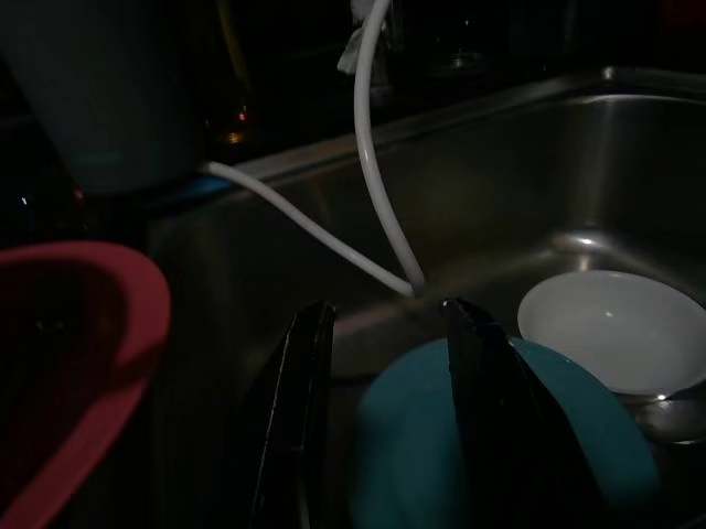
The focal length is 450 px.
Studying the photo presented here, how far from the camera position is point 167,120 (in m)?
0.333

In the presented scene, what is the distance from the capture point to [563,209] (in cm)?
52.2

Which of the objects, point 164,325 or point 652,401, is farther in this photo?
point 652,401

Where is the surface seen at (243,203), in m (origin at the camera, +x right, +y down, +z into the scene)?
(-0.101, -0.051, 0.390)

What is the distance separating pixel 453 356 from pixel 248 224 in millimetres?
323

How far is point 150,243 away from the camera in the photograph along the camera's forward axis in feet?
1.105

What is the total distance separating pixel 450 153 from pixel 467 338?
0.386 meters

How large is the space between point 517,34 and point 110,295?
0.512 m

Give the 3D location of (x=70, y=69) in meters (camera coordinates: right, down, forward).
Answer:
(-0.186, -0.123, 0.287)

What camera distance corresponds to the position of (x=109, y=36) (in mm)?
287

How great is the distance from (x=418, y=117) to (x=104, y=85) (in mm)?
272

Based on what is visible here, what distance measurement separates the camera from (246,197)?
15.40 inches

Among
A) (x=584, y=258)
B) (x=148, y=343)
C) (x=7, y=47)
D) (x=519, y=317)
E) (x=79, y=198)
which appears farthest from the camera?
(x=584, y=258)

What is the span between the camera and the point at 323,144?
16.48 inches

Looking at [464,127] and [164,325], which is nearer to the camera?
[164,325]

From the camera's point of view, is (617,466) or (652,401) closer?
(617,466)

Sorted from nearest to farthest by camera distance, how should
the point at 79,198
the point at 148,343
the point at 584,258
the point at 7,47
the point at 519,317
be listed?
the point at 148,343, the point at 7,47, the point at 79,198, the point at 519,317, the point at 584,258

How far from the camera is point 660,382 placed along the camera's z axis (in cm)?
37.8

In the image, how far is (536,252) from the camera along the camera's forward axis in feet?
1.735

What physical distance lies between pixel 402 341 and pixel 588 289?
0.192 metres

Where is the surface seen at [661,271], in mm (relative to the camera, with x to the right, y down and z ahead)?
(316, 11, 472)

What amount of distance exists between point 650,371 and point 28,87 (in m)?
0.525

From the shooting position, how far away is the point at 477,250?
1.671ft
